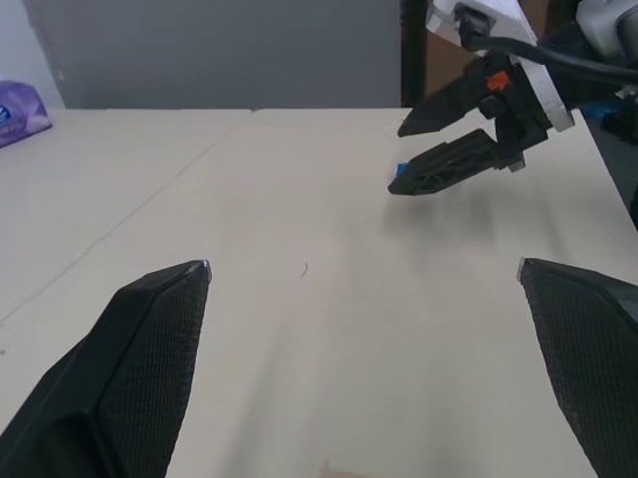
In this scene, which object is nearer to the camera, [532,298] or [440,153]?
[532,298]

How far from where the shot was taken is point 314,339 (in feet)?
0.863

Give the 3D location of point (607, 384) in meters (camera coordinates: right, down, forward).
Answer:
(0.046, 0.023, 0.071)

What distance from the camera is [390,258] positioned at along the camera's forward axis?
12.47 inches

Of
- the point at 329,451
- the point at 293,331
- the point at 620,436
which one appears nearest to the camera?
the point at 620,436

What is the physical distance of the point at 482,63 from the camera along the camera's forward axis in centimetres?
27.5

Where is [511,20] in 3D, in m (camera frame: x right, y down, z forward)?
(0.104, -0.118, 0.238)

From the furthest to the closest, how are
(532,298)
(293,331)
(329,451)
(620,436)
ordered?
(293,331)
(329,451)
(532,298)
(620,436)

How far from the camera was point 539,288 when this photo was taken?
93 mm

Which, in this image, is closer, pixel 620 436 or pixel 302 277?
pixel 620 436

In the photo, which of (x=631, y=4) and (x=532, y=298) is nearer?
(x=532, y=298)

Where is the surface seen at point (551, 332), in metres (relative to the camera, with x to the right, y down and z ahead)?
(0.046, 0.019, 0.089)

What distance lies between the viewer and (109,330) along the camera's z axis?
68mm

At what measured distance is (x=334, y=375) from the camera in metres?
0.241

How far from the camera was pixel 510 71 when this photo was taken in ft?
0.856

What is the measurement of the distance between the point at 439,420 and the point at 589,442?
0.148m

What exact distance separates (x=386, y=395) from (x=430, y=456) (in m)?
0.037

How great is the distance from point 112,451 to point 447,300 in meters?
0.242

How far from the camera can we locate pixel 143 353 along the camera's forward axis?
0.069 meters

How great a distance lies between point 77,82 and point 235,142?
0.527m

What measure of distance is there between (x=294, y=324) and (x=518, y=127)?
7.22 inches

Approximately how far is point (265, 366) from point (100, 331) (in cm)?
19.1

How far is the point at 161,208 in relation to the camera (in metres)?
0.419
